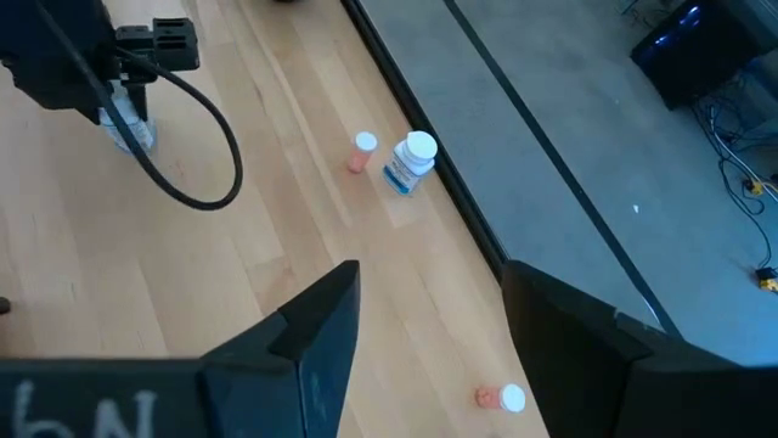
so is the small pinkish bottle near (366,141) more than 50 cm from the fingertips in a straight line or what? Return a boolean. false
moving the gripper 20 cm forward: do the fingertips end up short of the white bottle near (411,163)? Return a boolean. true
